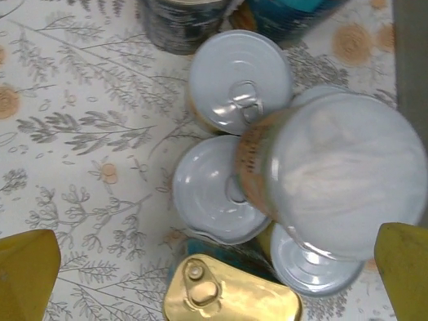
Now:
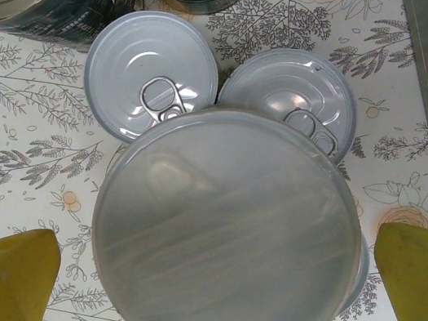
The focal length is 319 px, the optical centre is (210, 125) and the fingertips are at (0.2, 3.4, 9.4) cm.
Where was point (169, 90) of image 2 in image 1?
[253, 93]
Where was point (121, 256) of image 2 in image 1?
[297, 169]
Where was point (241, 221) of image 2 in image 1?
[369, 161]
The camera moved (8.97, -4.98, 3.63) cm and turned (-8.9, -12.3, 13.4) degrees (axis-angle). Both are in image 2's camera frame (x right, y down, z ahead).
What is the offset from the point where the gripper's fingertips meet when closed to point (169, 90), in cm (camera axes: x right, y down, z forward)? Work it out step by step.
In image 1: (253, 93)
Lens distortion: small
Without the rotation = (253, 93) rotated by (8.9, 12.3, -13.4) degrees = (312, 20)
Parallax in x = 312 - 169 = 143 px
Pixels from centre = 312 - 210 = 102 px
Depth = (focal length * move right - pixels from centre * move ahead) / parallax = (319 * 8.97 - 102 * 3.63) / 143 = (2861.43 - 370.26) / 143 = 2491.17 / 143 = 17.4 cm
Right of the camera = (x - centre x) * depth / focal length = (169 - 210) * 17.4 / 319 = -2.2 cm
Down from the camera = (y - centre y) * depth / focal length = (90 - 125) * 17.4 / 319 = -1.9 cm
From the fingertips = (right, down, depth) - fingertips = (-2.2, -1.9, 17.4) - (0.2, 3.4, 9.4) = (-2.4, -5.3, 8.0) cm
Between the fingers? no
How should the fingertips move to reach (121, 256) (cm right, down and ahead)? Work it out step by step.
In image 1: (297, 169)
Lens distortion: small
Without the rotation = (297, 169) rotated by (8.9, 12.3, -13.4) degrees = (378, 90)
Parallax in x = 378 - 121 = 257 px
Pixels from centre = 378 - 210 = 168 px
Depth = (focal length * move right - pixels from centre * move ahead) / parallax = (319 * 8.97 - 168 * 3.63) / 257 = (2861.43 - 609.84) / 257 = 2251.59 / 257 = 8.8 cm
Right of the camera = (x - centre x) * depth / focal length = (121 - 210) * 8.8 / 319 = -2.5 cm
Down from the camera = (y - centre y) * depth / focal length = (256 - 125) * 8.8 / 319 = 3.6 cm
From the fingertips = (right, down, depth) - fingertips = (-2.5, 3.6, 8.8) - (0.2, 3.4, 9.4) = (-2.7, 0.2, -0.6) cm
Between the fingers? maybe
